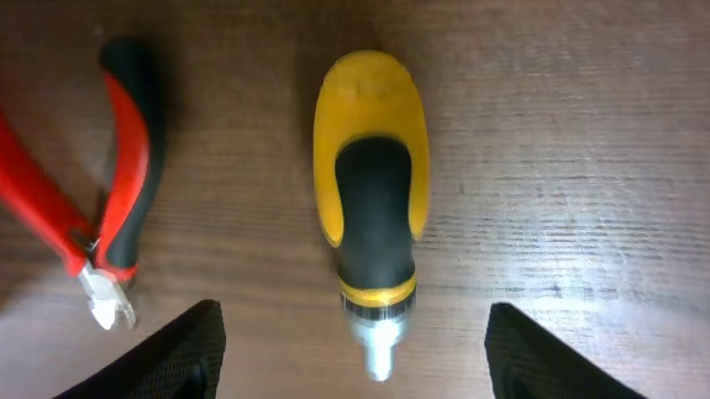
If the orange-handled pliers at (99, 258) were moved to exactly where the screwdriver at (371, 126) is, would it look smaller in the photo?
(1) yes (2) no
2
After a horizontal flip of the picture, which one should I tell a viewer is the leftmost, the orange-handled pliers at (99, 258) or the screwdriver at (371, 126)?
(1) the screwdriver (2) the orange-handled pliers
1
Picture this frame reflected across its horizontal center line. On which side of the orange-handled pliers at (99, 258), left or right, does the screwdriver at (371, 126) land?
(1) left (2) right
2
Trimming the image upward from its lower edge, which of the orange-handled pliers at (99, 258) or the screwdriver at (371, 126) is the last to be trimmed off?
(1) the screwdriver (2) the orange-handled pliers
1
If the camera fired its flash, would the orange-handled pliers at (99, 258) catch more of that light than the screwdriver at (371, 126)?
(1) no (2) yes
1
